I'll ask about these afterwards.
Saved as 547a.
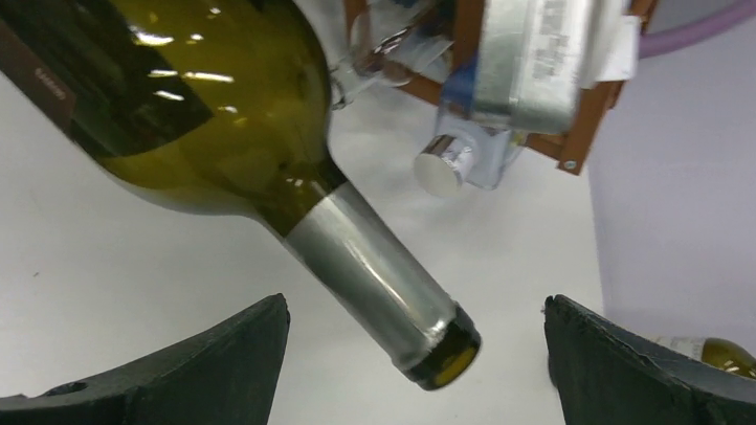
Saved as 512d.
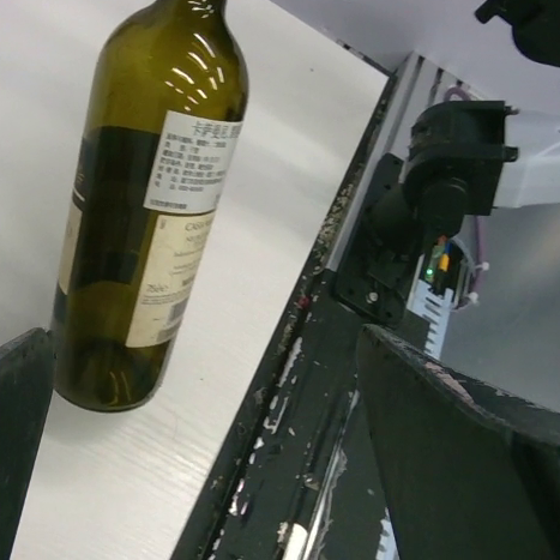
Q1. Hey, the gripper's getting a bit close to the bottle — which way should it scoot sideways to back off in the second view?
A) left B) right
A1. B) right

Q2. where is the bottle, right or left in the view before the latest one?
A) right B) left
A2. B) left

